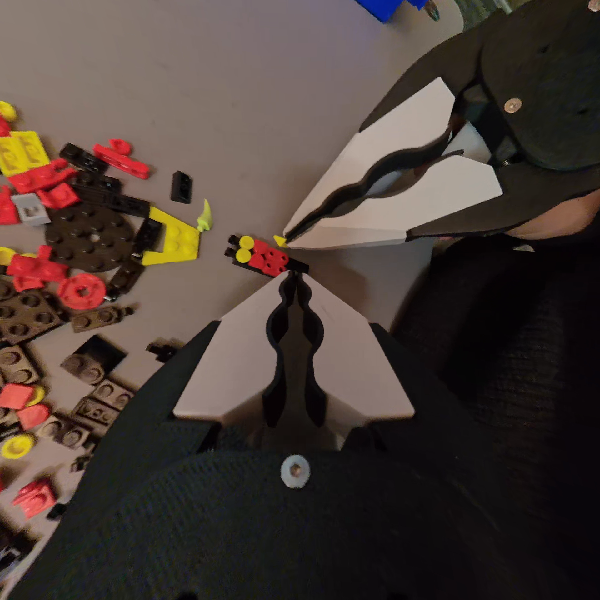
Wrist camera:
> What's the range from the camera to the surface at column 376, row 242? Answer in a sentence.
From the lens, the surface at column 376, row 242 is about 130 millimetres away.
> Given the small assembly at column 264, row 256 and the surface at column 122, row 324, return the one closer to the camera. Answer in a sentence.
Between the surface at column 122, row 324 and the small assembly at column 264, row 256, the nearer to the camera turns out to be the surface at column 122, row 324.
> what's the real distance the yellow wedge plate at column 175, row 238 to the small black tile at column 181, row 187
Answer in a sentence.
The direct distance between the yellow wedge plate at column 175, row 238 and the small black tile at column 181, row 187 works out to 30 millimetres.
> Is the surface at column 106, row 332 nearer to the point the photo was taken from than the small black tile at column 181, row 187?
yes
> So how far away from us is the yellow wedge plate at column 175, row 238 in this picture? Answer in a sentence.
In this image, the depth of the yellow wedge plate at column 175, row 238 is roughly 132 millimetres.
